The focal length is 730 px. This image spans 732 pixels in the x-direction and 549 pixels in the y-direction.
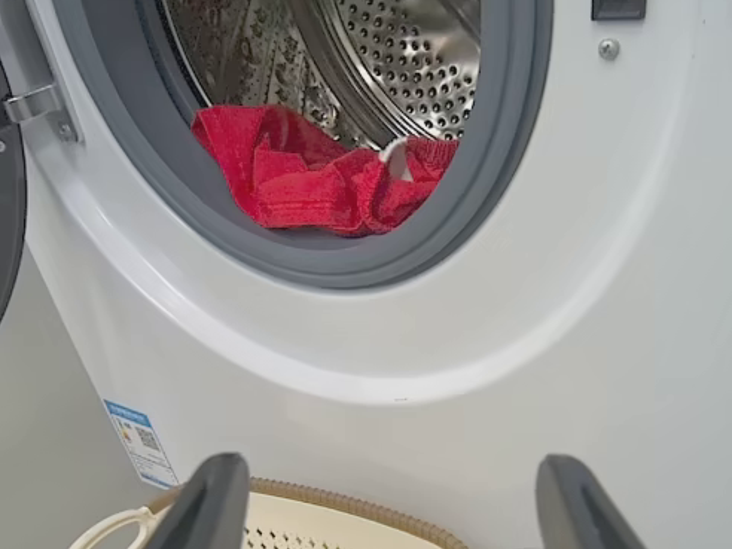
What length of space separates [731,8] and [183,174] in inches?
13.64

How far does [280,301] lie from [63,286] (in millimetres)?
221

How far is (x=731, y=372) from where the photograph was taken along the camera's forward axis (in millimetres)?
322

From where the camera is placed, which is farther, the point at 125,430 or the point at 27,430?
the point at 27,430

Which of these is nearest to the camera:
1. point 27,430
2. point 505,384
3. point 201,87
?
point 505,384

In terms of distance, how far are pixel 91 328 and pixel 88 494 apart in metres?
0.23

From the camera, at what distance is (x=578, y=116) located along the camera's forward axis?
32.9cm

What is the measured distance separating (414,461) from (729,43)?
308 millimetres

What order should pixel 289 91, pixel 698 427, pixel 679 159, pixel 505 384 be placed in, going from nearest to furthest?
pixel 679 159, pixel 698 427, pixel 505 384, pixel 289 91

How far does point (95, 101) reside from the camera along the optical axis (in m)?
0.50

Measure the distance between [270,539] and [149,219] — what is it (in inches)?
10.16

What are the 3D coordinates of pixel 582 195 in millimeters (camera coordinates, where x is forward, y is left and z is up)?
(341, -99, 36)

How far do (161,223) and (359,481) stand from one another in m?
0.23

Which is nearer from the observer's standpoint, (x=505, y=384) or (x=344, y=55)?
(x=505, y=384)

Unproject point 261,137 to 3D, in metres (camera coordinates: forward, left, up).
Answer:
(0.530, 0.074, 0.096)

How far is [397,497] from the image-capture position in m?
0.50

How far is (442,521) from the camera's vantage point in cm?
48.7

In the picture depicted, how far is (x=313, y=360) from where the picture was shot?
1.654 ft

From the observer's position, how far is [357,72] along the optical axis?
668mm

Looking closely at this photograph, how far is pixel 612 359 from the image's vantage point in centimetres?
35.3

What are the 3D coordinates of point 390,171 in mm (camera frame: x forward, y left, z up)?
(476, -15, 65)

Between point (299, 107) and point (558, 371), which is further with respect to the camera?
point (299, 107)

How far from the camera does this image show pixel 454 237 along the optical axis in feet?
1.29
